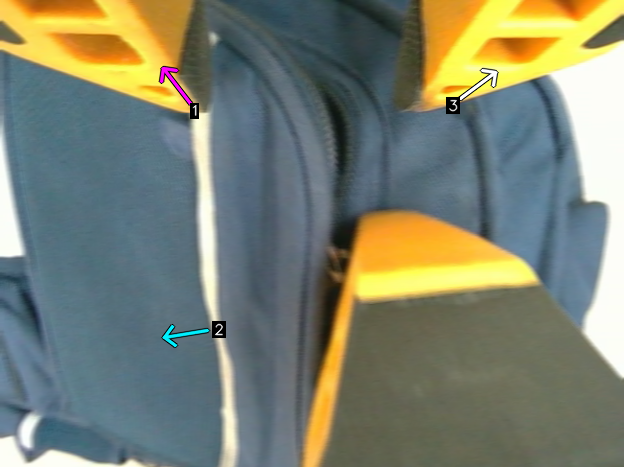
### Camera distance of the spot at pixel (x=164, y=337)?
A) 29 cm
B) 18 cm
B

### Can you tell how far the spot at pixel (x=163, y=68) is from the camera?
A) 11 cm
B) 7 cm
B

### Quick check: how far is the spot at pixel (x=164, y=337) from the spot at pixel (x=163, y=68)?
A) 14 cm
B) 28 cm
A

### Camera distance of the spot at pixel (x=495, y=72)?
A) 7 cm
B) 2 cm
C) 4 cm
A

